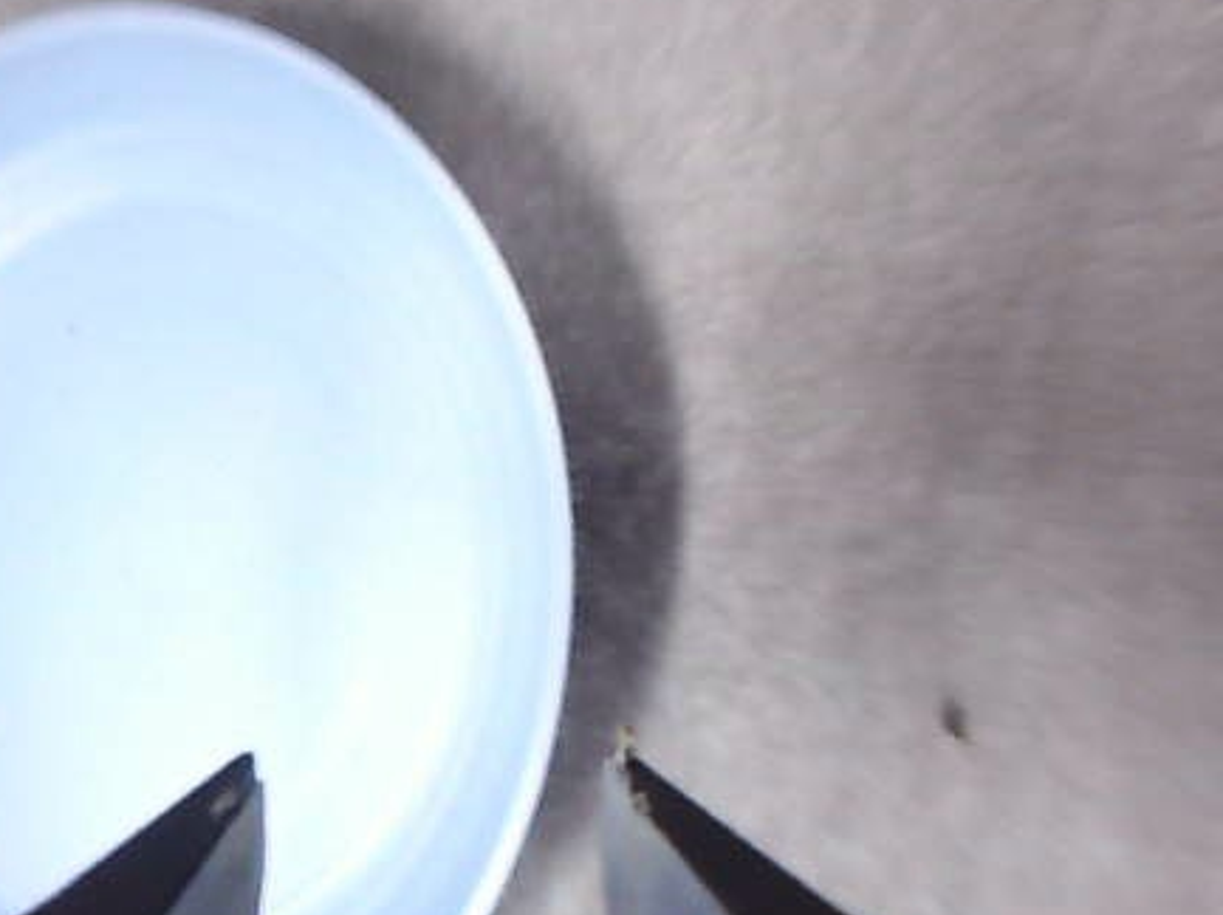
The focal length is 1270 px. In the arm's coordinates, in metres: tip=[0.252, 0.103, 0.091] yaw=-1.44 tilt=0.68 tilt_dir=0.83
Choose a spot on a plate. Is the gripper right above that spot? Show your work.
Plate: at (117, 518)
Where the gripper would land: (672, 801)
Offset right in the picture ≈ -0.109 m
Offset up in the picture ≈ 0.049 m
Picture right, in the arm's axes = (cos(yaw), sin(yaw)) = (cos(-1.44), sin(-1.44)) = (0.130, -0.991)
Picture up, in the arm's axes = (-sin(yaw), cos(yaw)) = (0.991, 0.130)
Move = offset right × picture right + offset up × picture up = -0.109 × (0.130, -0.991) + 0.049 × (0.991, 0.130) = (0.034, 0.114) m
New position = tip + move = (0.252, 0.103) + (0.034, 0.114) = (0.286, 0.217) m
Distance to move = √(0.034² + 0.114²) = 0.119 m
Lined up (within 0.02 m)? 0.119 ≥ 0.02, so no
